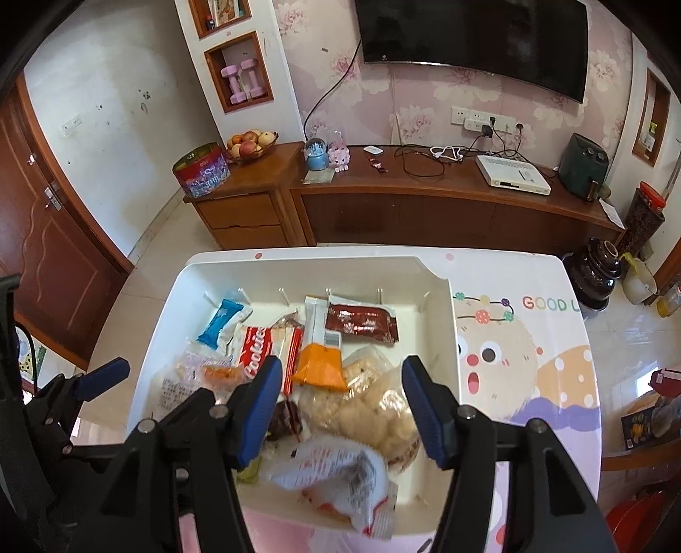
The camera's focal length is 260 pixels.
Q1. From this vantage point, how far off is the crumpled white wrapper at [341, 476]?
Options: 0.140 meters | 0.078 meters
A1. 0.140 meters

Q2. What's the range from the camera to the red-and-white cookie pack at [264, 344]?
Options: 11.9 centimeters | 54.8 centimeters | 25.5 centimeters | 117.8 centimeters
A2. 25.5 centimeters

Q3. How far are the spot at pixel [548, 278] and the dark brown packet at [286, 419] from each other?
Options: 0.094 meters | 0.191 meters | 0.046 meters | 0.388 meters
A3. 0.388 meters

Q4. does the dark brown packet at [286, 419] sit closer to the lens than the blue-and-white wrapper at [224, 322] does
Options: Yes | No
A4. Yes

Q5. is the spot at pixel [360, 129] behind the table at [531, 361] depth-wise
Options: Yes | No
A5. Yes

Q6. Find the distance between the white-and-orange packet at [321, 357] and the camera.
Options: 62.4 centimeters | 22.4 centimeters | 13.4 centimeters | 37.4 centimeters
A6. 22.4 centimeters

